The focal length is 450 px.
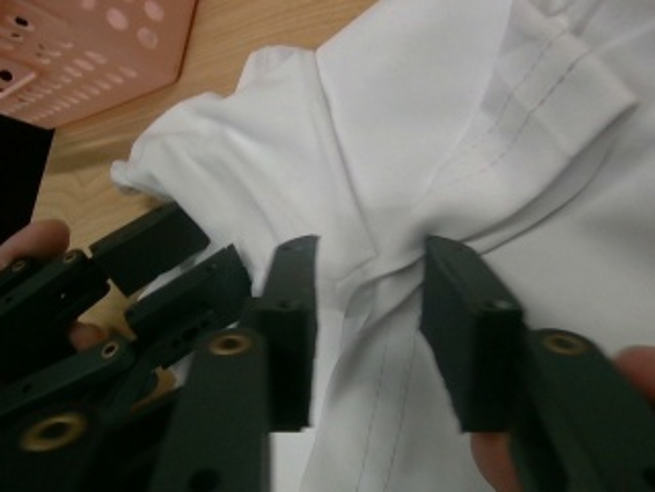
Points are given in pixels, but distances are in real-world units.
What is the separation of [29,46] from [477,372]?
0.247 meters

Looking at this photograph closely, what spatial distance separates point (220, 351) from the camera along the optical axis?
0.069m

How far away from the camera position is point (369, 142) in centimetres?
11.3

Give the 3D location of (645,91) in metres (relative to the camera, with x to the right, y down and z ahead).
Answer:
(0.061, -0.029, 0.083)

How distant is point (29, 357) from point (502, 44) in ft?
0.581

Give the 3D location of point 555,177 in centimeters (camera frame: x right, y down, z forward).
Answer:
(4.2, -1.3, 8.2)

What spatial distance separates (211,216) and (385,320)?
0.087m

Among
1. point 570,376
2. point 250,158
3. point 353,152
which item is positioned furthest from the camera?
point 250,158

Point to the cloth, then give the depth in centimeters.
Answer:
(516,132), 8.8 centimeters

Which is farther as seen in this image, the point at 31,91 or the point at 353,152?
the point at 31,91

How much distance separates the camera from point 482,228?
90 mm

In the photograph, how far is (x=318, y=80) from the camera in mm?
143

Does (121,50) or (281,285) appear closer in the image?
(281,285)

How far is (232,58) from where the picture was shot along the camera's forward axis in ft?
0.685

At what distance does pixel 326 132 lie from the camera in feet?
0.422

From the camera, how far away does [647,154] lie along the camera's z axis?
89 millimetres

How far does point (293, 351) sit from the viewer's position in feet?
0.246

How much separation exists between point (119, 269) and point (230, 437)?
0.436 ft
